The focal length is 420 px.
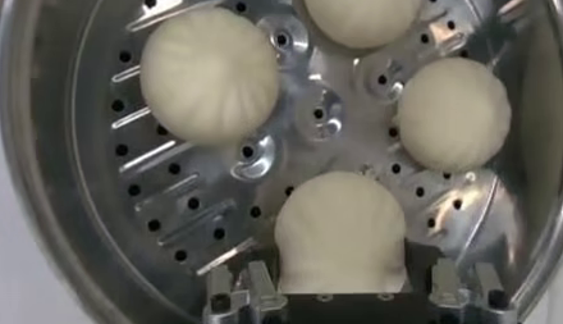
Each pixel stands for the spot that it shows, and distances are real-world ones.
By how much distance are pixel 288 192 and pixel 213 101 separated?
0.082 metres

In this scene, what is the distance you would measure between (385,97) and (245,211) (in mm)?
118

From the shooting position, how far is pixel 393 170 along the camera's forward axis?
0.279m

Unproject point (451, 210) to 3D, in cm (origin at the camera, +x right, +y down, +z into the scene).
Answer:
(11.6, 3.3, 27.7)

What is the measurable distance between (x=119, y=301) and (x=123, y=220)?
0.056 meters

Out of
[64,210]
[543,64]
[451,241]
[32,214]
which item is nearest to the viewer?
[32,214]

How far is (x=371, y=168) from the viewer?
0.273 m

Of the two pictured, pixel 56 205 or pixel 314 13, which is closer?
pixel 56 205

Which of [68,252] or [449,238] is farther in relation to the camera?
[449,238]

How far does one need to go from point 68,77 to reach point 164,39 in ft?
0.189

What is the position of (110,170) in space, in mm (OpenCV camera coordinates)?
(-94, 5, 246)

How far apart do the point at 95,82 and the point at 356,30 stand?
151 millimetres

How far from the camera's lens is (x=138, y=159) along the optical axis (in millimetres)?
250

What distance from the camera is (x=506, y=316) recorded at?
0.142m

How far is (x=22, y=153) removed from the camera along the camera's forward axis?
0.177 meters

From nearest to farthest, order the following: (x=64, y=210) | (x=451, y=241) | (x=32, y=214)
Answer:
(x=32, y=214) < (x=64, y=210) < (x=451, y=241)

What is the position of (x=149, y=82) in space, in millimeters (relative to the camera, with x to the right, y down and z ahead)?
(-65, -39, 216)

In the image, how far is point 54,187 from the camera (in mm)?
192

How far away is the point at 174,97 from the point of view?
21.1 centimetres

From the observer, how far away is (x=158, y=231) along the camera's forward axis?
0.249 meters

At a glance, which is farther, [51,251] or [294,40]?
[294,40]

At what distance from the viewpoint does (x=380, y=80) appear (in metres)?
0.276

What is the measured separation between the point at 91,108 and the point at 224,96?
0.274 ft
